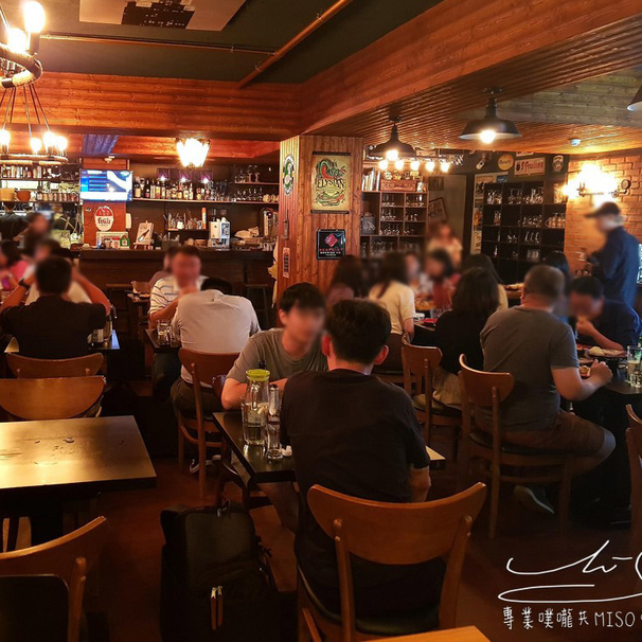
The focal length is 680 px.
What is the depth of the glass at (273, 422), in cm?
220.5
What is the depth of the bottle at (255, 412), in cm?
241.3
